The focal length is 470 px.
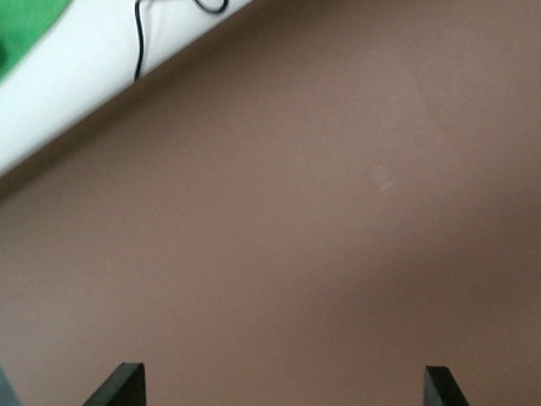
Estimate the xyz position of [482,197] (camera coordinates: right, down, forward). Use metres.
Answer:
(0.237, -0.006, 0.508)

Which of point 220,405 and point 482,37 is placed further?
point 220,405

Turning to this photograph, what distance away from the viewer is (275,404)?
0.60 m

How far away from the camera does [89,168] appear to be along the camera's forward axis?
0.63 meters

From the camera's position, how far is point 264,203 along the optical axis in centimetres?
57.2

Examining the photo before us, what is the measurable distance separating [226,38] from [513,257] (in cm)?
41.7

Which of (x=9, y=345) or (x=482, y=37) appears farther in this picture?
(x=9, y=345)

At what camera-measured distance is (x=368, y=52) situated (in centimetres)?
52.1

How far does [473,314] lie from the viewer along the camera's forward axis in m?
0.53

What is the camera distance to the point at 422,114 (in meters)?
0.51

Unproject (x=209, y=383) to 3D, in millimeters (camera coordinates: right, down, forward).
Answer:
(-78, 235, 625)

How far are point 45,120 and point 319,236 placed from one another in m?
0.37

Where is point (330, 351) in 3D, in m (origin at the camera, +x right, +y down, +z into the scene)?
(0.074, 0.183, 0.575)

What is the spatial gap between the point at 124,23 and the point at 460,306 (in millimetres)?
513

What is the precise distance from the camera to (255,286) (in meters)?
0.59

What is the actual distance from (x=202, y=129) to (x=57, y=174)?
0.687 ft

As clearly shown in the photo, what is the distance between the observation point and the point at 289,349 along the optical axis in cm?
58.8

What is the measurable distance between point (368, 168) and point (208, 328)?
0.29m

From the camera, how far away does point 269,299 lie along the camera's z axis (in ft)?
1.92

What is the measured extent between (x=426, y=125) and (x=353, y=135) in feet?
0.27
